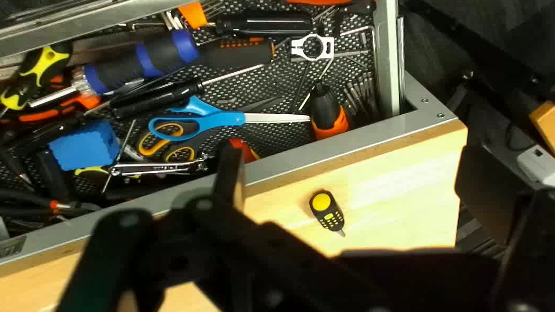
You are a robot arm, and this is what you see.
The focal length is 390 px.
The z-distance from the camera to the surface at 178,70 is 47.8 centimeters.
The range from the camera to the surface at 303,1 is 45.6 centimeters.
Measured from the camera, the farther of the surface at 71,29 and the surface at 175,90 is the surface at 175,90.
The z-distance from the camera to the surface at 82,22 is 41.8 centimeters.
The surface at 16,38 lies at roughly 41.7 centimeters from the camera.
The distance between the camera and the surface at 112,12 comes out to 41.8 centimeters.
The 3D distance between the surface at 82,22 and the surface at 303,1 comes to 24.3 centimeters.
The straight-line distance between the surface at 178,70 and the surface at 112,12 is 9.4 centimeters.
